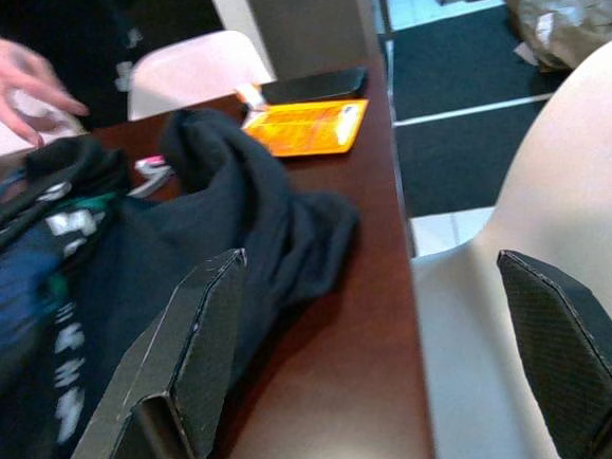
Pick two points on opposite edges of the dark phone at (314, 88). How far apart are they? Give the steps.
Real span ≈ 14.7 cm
Edges: (263, 98), (366, 79)
Apparent span = √((366 - 263)² + (98 - 79)²) = 105 px
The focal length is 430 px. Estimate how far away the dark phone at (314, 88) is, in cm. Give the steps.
Depth = focal length · real span / apparent span = 430 · 14.7 / 105 = 60.2 cm
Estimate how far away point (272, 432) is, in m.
0.223
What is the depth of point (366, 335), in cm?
25.7
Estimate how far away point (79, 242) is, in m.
0.256
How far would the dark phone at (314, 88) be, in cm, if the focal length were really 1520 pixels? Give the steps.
Depth = focal length · real span / apparent span = 1520 · 14.7 / 105 = 212.8 cm
